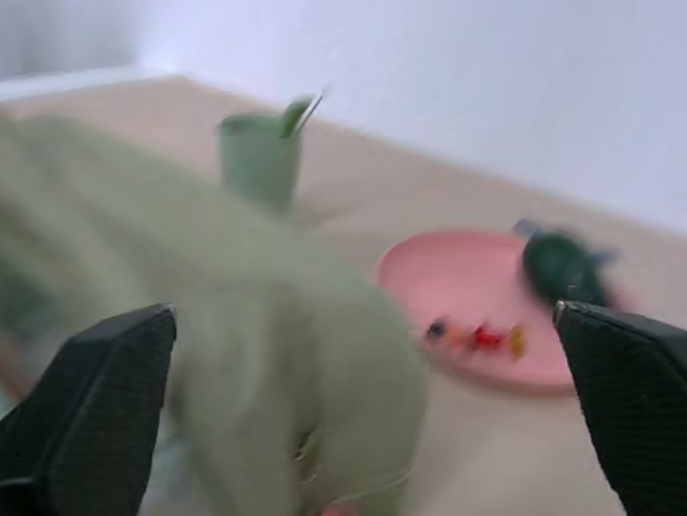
the surface at (41, 403) camera distance: 6.3 centimeters
the surface at (163, 385) camera distance: 9.5 centimeters
the surface at (81, 425) camera distance: 6.2 centimeters
